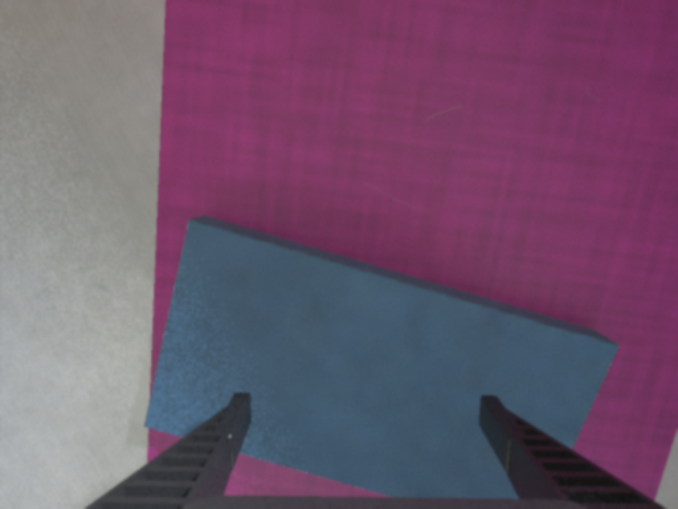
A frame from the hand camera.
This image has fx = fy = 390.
Question: depth of the box at column 362, row 365
Give it in cm. No need to be exact. Just the number.
Answer: 19

Question: Where along the depth axis is the spot at column 360, row 178, counting from the camera? Give it in cm. No need to be exact. Just the number.
Answer: 19

Question: Tell which is farther away: the spot at column 5, row 329 or the spot at column 396, row 367.
Answer: spot at column 5, row 329

